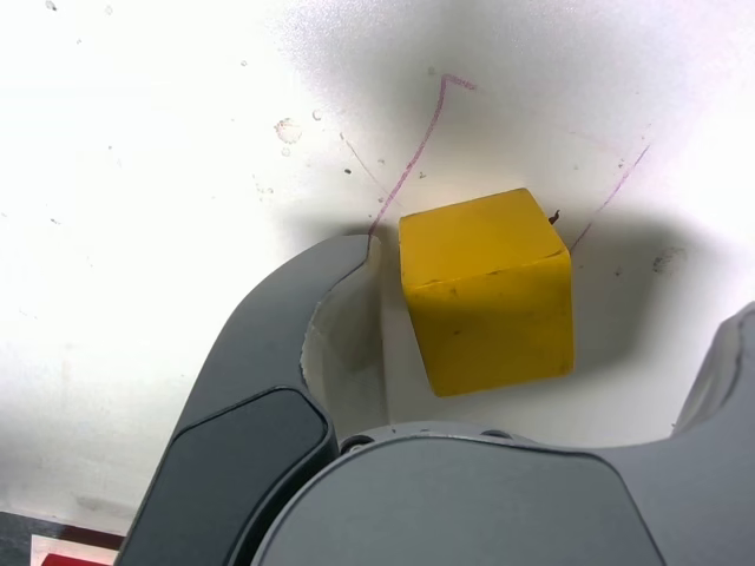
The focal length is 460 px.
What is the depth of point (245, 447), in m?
0.067
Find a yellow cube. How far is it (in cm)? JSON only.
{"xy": [486, 289], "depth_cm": 11.3}
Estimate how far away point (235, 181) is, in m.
0.139
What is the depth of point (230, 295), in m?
0.163
